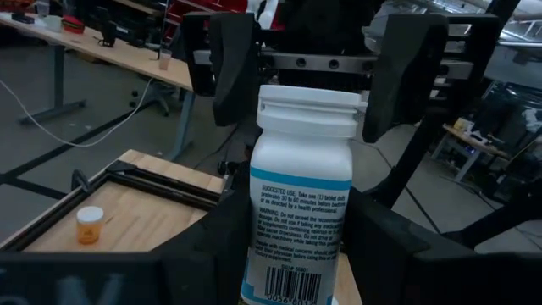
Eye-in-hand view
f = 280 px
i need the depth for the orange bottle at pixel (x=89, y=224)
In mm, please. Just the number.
532
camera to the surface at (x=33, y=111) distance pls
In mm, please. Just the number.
2509
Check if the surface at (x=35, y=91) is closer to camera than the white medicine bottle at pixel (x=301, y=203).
no
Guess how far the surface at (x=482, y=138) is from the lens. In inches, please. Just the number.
191.7
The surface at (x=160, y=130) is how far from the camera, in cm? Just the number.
304.7
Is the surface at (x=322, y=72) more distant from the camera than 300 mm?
no
